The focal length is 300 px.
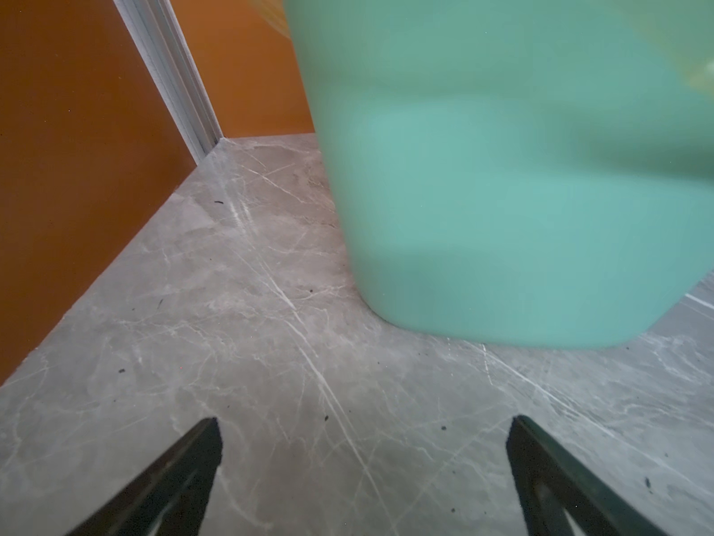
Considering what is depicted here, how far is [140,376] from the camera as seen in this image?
0.653ft

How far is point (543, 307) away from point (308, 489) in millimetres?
138

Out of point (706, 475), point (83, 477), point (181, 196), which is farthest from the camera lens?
point (181, 196)

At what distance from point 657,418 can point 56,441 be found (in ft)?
1.055

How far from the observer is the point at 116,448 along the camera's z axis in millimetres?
171

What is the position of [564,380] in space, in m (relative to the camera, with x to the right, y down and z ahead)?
(0.113, 0.057, 0.161)

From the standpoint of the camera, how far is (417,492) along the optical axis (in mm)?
139

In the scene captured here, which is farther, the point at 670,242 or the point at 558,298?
the point at 558,298

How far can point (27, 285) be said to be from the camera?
0.250 metres

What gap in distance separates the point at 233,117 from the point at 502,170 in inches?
17.61

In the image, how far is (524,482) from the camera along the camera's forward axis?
0.086 metres

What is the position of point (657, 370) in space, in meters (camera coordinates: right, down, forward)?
(0.162, 0.051, 0.158)

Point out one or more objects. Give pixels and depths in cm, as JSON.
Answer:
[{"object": "green bag-lined bin", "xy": [526, 186], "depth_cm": 9.7}]

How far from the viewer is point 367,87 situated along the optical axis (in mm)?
89

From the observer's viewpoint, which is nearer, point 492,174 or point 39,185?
point 492,174

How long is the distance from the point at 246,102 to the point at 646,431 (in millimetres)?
498

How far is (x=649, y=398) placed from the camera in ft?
0.493

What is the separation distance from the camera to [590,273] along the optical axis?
118 mm
